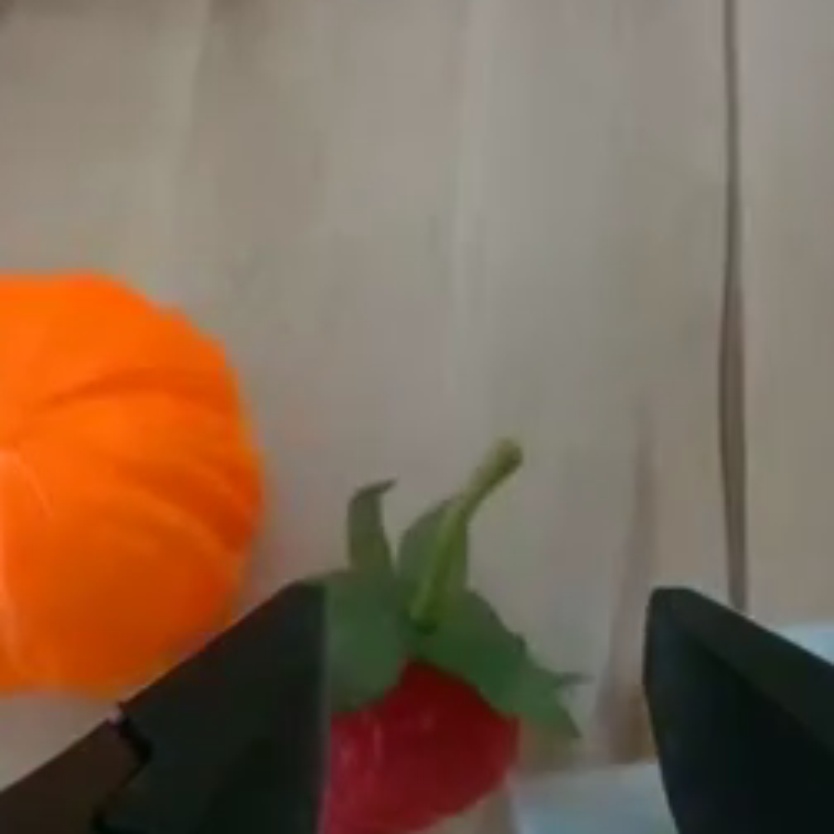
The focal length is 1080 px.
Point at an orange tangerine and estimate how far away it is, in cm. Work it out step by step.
Pixel: (41, 484)
Edges: (41, 276), (41, 693)
Apparent span = 693 - 276 = 417 px
Actual span ≈ 4.8 cm
Distance from the camera = focal length * actual span / apparent span = 1080 * 4.8 / 417 = 12.4 cm
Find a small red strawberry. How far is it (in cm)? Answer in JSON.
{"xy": [418, 739], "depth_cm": 12.8}
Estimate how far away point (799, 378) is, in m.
0.158
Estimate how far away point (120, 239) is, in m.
0.164
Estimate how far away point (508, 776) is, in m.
0.137
